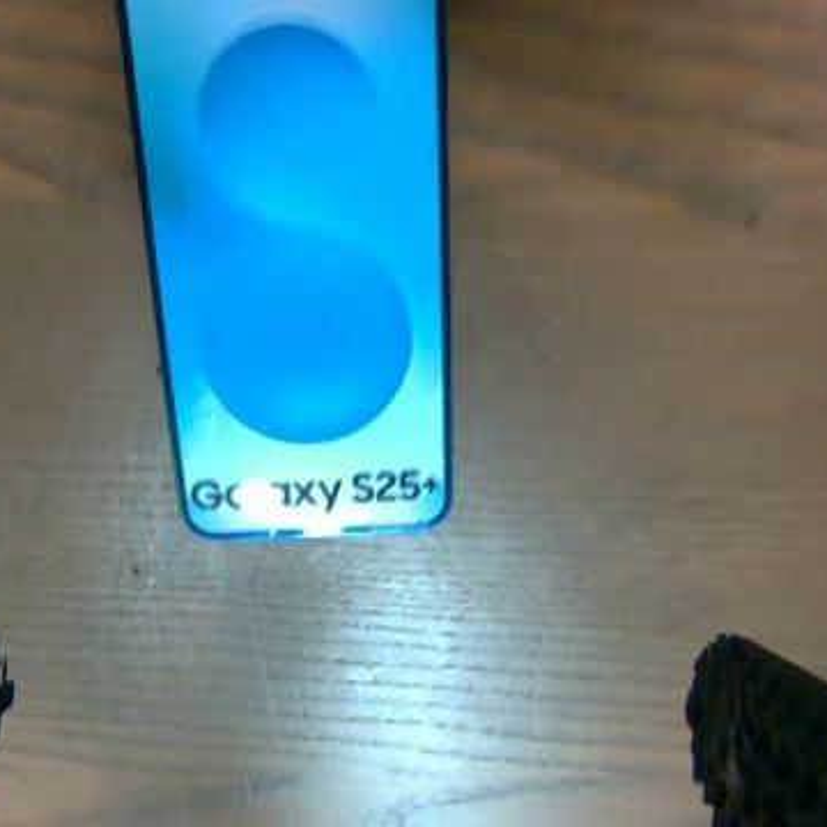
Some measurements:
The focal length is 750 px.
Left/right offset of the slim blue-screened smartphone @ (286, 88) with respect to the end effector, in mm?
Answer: 14 mm to the left
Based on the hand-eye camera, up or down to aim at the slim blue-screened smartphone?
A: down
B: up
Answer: B: up
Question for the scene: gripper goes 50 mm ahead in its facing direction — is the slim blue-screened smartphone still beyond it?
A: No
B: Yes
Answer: B: Yes
